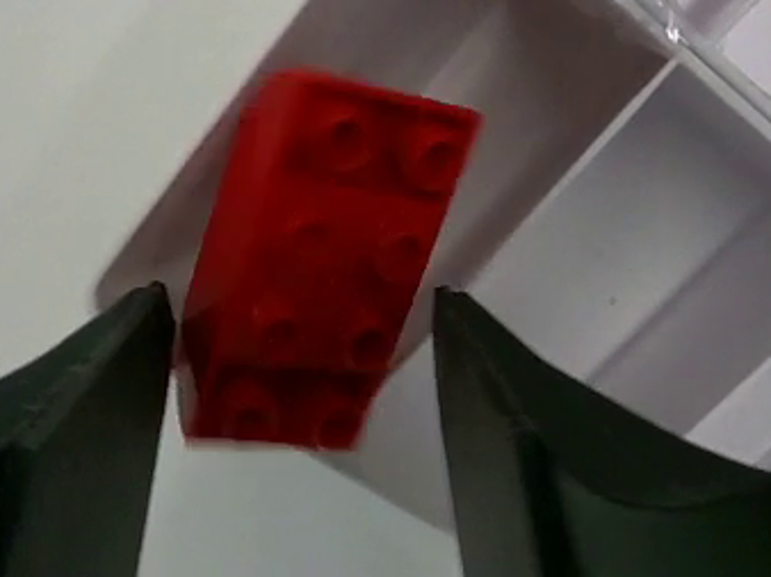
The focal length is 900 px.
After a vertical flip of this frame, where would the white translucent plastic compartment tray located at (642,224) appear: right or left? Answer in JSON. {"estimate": "right"}
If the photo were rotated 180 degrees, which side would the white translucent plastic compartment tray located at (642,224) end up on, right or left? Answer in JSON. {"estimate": "left"}
